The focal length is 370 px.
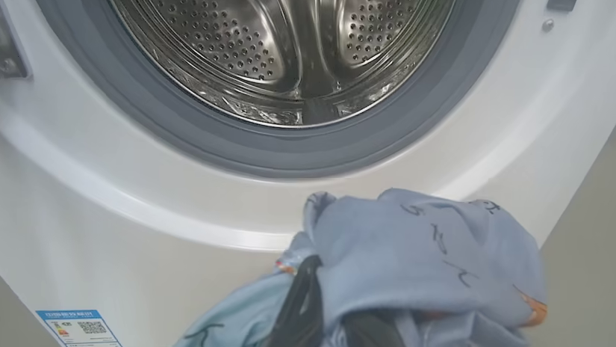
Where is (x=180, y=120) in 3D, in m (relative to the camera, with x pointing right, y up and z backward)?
(-0.098, 0.040, -0.297)

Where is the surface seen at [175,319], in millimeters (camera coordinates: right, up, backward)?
(-152, -168, -427)

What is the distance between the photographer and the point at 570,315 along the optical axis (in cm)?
53.1

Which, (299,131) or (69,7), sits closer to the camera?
(69,7)

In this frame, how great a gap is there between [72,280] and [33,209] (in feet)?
0.319

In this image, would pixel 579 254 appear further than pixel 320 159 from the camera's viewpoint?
Yes

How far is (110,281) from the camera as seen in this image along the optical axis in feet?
1.242

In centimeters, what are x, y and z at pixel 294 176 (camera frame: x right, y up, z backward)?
(-1.2, -0.3, -33.8)

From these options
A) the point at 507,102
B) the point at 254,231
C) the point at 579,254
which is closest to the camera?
the point at 507,102

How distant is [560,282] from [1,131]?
74.9 centimetres

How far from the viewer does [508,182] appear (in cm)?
33.2

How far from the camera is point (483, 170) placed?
1.076 feet

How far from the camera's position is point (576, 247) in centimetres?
65.0

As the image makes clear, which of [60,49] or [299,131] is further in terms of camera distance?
[299,131]

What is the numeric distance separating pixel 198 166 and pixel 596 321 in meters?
0.631

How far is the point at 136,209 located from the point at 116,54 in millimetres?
131

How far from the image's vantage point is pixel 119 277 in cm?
37.5

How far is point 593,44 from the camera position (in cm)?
25.8

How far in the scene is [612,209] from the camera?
74.4 centimetres

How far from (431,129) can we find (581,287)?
0.502 meters

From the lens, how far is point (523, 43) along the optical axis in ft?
0.886

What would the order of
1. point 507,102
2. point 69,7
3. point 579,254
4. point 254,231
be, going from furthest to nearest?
1. point 579,254
2. point 254,231
3. point 507,102
4. point 69,7

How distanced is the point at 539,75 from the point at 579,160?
10.0 cm
